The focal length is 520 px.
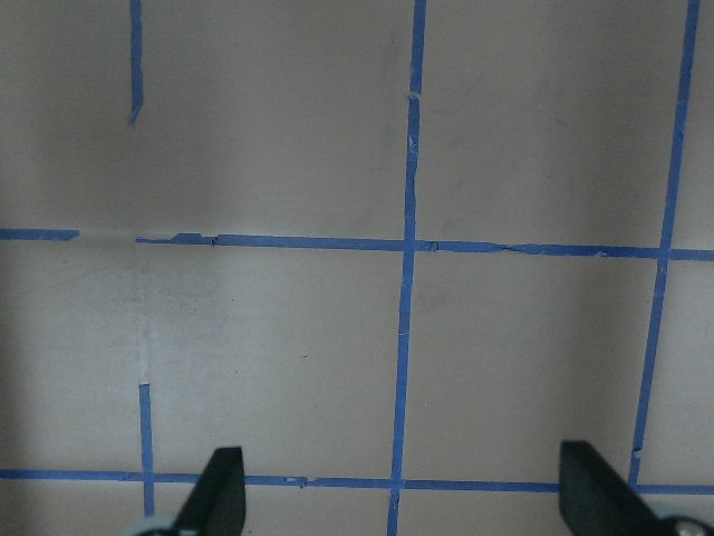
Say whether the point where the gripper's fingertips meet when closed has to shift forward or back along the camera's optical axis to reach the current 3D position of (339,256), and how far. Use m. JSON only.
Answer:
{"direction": "forward", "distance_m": 0.318}

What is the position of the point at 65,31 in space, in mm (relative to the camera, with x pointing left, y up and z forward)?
(253, 203, 443)

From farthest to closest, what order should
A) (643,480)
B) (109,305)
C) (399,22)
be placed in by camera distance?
(643,480)
(109,305)
(399,22)

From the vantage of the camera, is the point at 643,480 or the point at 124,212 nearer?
the point at 124,212

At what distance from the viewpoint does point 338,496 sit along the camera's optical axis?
1.698 feet

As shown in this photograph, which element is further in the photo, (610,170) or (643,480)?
(643,480)

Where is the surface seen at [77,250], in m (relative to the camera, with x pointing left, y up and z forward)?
(0.258, 0.016, 0.475)

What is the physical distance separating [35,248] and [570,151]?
1.620ft

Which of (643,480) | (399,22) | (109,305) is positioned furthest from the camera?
(643,480)

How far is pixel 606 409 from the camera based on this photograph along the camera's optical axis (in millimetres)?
505

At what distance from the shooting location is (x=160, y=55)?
447 millimetres

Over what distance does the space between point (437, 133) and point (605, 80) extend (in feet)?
0.50

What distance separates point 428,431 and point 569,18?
396mm

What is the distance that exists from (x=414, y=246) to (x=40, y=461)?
16.66 inches

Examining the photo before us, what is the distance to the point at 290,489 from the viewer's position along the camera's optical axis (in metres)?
0.52

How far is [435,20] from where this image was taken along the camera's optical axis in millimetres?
444

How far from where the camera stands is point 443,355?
0.49 meters

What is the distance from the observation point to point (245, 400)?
0.50m

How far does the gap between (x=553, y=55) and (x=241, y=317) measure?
36.4cm

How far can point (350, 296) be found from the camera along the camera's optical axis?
0.48 m

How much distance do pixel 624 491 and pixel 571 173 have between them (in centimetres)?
39.9

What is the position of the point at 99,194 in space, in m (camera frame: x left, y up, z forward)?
(0.234, 0.066, 0.467)

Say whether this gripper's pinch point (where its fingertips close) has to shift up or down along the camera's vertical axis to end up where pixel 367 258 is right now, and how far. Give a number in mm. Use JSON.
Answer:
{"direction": "up", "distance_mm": 66}

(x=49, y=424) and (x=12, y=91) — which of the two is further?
(x=49, y=424)

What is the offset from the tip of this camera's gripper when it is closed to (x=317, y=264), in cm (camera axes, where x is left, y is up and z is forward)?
(5.0, 6.1, 31.9)

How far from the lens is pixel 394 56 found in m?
0.45

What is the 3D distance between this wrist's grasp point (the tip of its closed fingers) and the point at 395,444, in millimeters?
368
